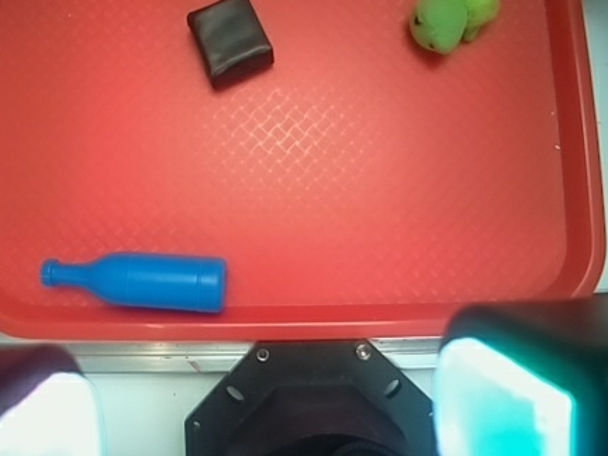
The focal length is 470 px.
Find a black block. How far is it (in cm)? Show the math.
Position in the image: (231, 37)
Edge pixels: (212, 4), (246, 77)
Apparent size = sqrt((246 - 212)^2 + (77 - 4)^2) = 81 px
Physical size ≈ 4.9 cm
Distance from the camera = focal length * physical size / apparent size = 470 * 4.9 / 81 = 28.4 cm
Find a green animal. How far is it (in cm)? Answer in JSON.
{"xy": [453, 7], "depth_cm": 27.9}
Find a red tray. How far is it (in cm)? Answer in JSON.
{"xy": [269, 318], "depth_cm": 28.1}
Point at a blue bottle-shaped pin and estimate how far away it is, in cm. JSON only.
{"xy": [140, 283], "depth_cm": 27.0}
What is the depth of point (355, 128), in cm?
30.4
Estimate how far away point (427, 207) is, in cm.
30.0
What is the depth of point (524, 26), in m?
0.31
